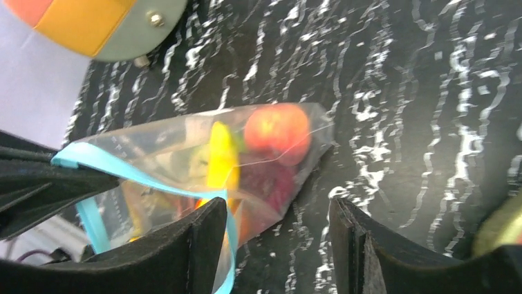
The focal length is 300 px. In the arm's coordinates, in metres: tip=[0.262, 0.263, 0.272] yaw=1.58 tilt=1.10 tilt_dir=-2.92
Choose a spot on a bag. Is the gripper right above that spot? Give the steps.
Bag: pixel (238, 153)
Where the gripper would land: (357, 215)
Gap right in the picture ≈ -0.084 m
Gap up in the picture ≈ 0.054 m
Picture right, in the arm's axes = (cos(yaw), sin(yaw)) = (cos(1.58), sin(1.58)) = (-0.009, 1.000)
Picture up, in the arm's axes = (-sin(yaw), cos(yaw)) = (-1.000, -0.009)
Move = gap right · picture right + gap up · picture up = -0.084 · (-0.009, 1.000) + 0.054 · (-1.000, -0.009) = (-0.053, -0.084) m
Goal = tip + move = (0.262, 0.263) + (-0.053, -0.084) = (0.209, 0.179) m
Length of the move = √((-0.053)² + (-0.084)²) = 0.099 m
Lined up (within 0.02 m)? 0.099 ≥ 0.02, so no
